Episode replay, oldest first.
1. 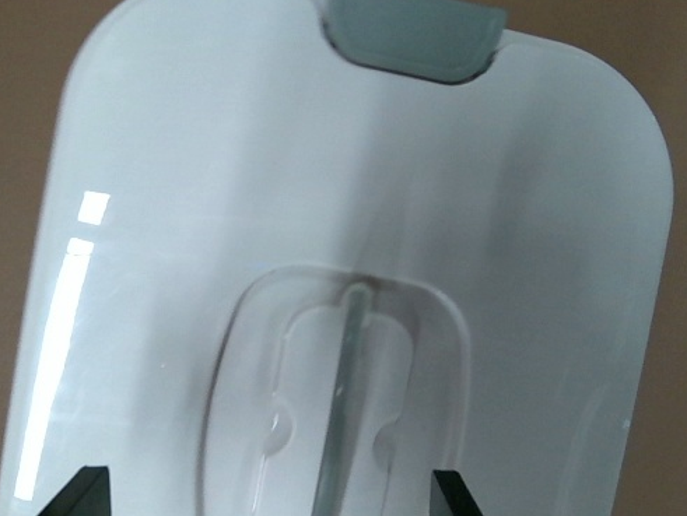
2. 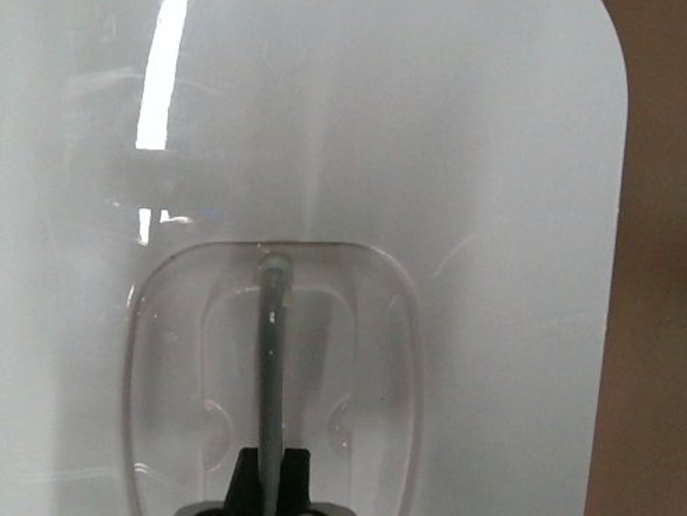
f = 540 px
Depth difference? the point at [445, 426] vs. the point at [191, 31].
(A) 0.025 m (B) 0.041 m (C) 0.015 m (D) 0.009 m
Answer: B
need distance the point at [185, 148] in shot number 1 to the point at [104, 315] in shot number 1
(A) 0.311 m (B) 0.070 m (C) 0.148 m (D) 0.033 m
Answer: B
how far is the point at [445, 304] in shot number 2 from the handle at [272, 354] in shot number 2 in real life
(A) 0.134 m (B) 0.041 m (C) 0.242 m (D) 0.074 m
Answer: D
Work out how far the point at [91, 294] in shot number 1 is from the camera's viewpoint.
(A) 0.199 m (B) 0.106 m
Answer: A
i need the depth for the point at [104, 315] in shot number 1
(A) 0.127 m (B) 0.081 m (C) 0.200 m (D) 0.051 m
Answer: C
